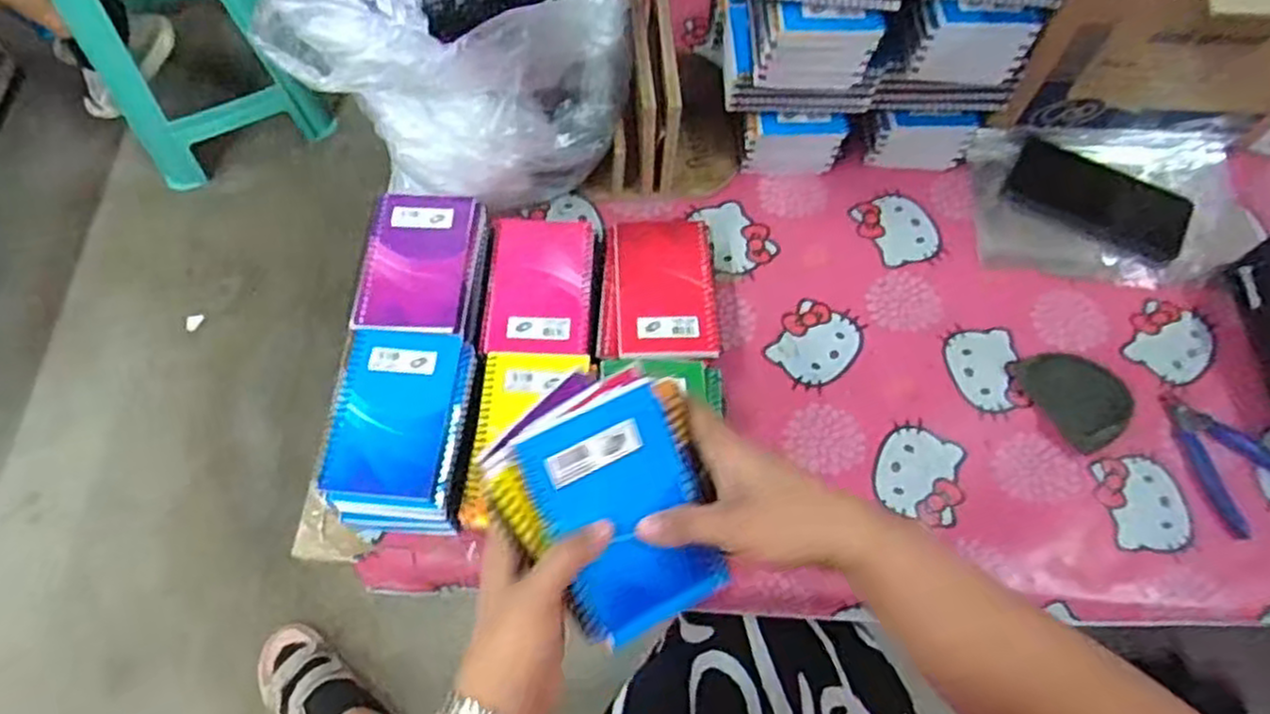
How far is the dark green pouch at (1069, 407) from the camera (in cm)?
62.9
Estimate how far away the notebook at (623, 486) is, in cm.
42.6
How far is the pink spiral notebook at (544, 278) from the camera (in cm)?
63.6
